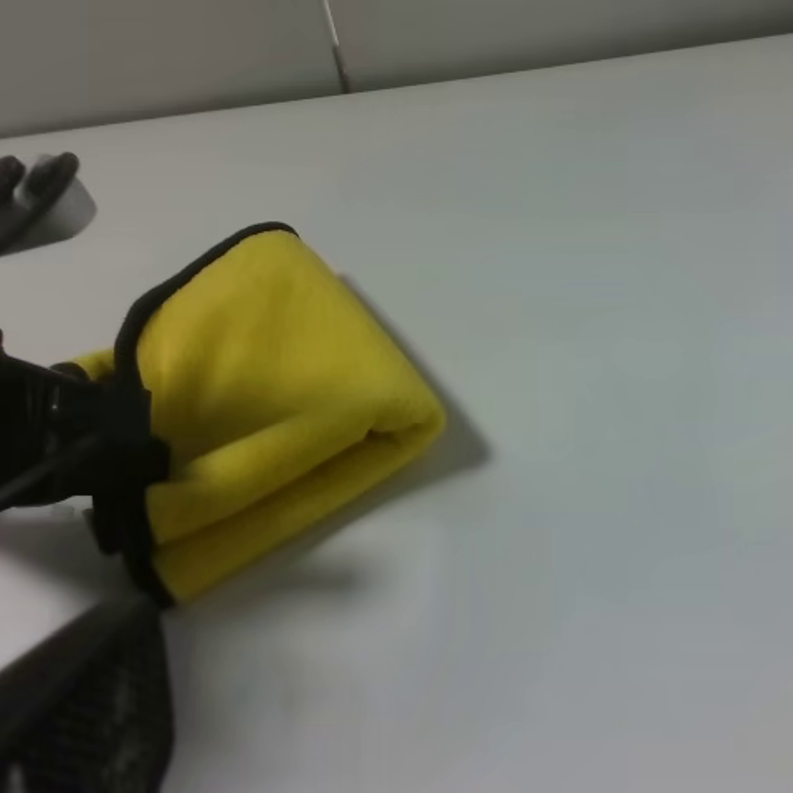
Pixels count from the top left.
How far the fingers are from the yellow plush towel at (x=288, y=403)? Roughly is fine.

32 cm

